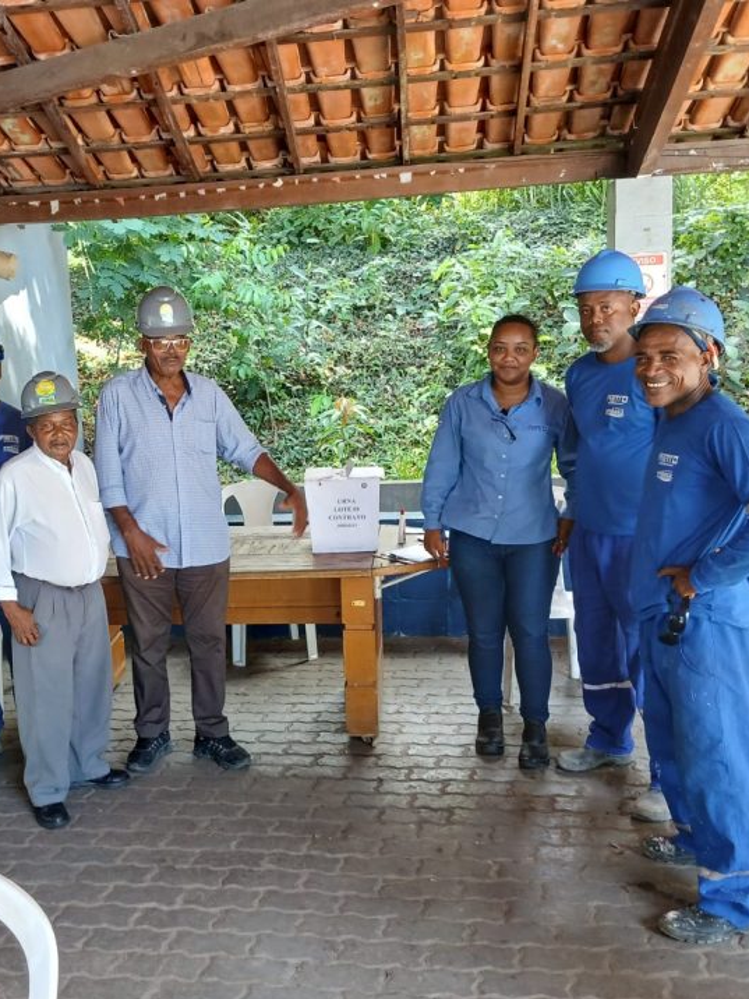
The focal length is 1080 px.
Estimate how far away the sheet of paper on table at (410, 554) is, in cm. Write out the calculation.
Opposite edges: (387, 556), (429, 553)
Physical span ~ 19.4 cm
Apparent span = sqrt((429 - 387)**2 + (556 - 553)**2) = 42 px
Depth = focal length * physical span / apparent span = 1080 * 19.4 / 42 = 498.9 cm
